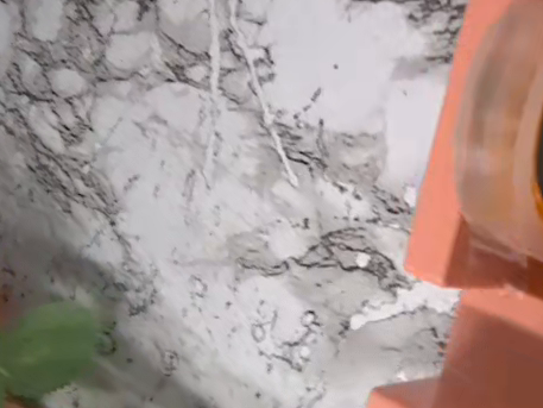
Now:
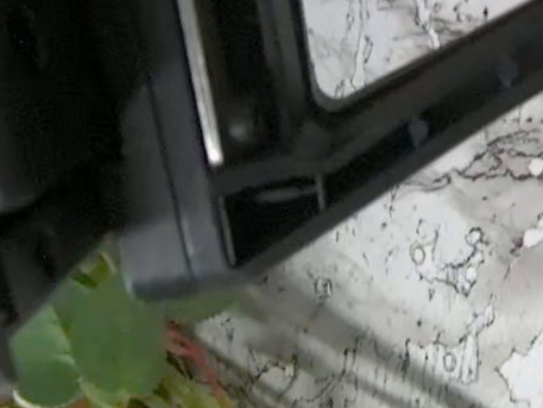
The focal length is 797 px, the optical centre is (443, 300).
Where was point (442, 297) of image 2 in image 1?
[279, 372]
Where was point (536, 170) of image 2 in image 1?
[361, 263]
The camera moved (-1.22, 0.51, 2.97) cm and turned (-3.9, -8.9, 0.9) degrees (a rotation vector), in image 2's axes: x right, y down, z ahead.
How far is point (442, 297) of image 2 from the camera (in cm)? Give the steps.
Same point in image 1: (279, 372)
Lens distortion: small
With the camera's turn undone = (279, 372) rotated by (3.9, 8.9, -0.9) degrees = (406, 318)
Parallax in x = 406 - 442 = -36 px
Pixels from centre = 406 - 443 = -37 px
Depth = (focal length * move right - pixels from centre * move ahead) / parallax = (797 * (-1.22) - (-37) * 2.97) / (-36) = (-972.34 - (-109.89)) / (-36) = -862.45 / (-36) = 24.0 cm
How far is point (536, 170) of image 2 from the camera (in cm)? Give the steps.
Same point in image 1: (361, 263)
Lens distortion: small, but non-square pixels can throw off triangulation
Depth: about 21.2 cm
